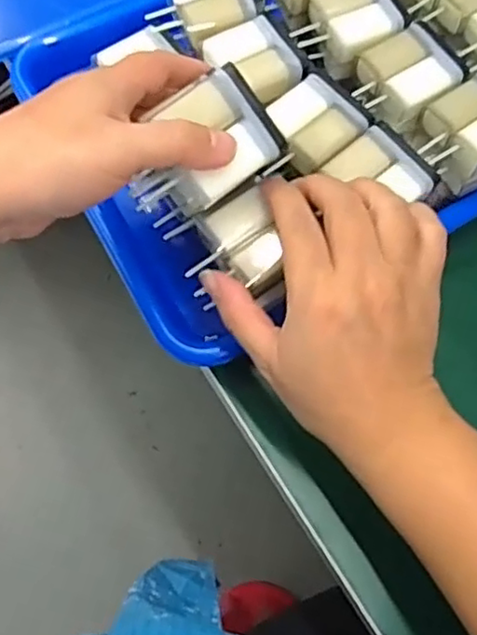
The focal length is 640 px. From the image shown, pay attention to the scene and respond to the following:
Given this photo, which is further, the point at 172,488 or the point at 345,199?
the point at 172,488

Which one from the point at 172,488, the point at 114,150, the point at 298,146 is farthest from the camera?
the point at 172,488

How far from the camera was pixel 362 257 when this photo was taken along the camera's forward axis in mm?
274

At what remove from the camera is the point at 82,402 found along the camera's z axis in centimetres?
112.1

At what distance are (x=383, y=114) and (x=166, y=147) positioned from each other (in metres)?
0.176

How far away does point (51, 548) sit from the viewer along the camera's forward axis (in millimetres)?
1067

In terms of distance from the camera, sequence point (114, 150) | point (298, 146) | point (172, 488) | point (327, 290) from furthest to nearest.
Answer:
point (172, 488)
point (298, 146)
point (327, 290)
point (114, 150)

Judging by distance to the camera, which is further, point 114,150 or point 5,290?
point 5,290

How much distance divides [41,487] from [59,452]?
59mm

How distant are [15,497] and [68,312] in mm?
314

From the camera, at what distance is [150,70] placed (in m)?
0.291

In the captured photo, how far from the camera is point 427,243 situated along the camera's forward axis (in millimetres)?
288

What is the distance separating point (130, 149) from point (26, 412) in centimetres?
95.4

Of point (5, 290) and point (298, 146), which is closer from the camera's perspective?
point (298, 146)

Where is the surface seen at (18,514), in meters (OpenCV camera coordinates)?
(-0.358, 0.318, 1.084)

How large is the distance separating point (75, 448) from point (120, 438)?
0.077 meters

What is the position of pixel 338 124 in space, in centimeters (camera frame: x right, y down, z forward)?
(5.5, -10.6, 34.3)

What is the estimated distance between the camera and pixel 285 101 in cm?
35.0

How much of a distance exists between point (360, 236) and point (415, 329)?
4.8 cm

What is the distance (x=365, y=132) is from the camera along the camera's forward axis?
34.0 cm

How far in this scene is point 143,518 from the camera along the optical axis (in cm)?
106.7

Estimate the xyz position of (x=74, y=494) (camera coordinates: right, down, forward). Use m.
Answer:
(-0.271, 0.290, 1.092)

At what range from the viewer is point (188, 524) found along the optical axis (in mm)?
1043
